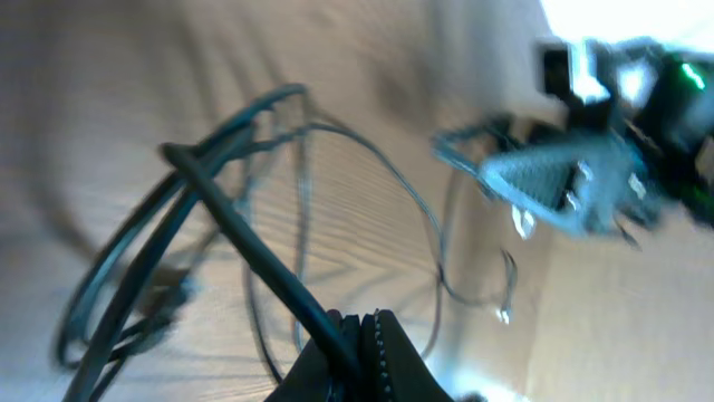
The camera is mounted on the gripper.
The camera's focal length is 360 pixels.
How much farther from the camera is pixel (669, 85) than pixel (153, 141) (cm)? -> 6 cm.
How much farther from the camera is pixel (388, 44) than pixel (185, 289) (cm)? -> 12 cm.
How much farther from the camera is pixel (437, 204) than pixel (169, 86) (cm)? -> 26 cm.
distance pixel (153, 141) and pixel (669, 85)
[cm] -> 35 cm.
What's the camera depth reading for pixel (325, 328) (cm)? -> 8 cm.
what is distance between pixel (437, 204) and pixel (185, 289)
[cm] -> 31 cm.
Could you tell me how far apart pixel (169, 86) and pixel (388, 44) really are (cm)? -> 21 cm.
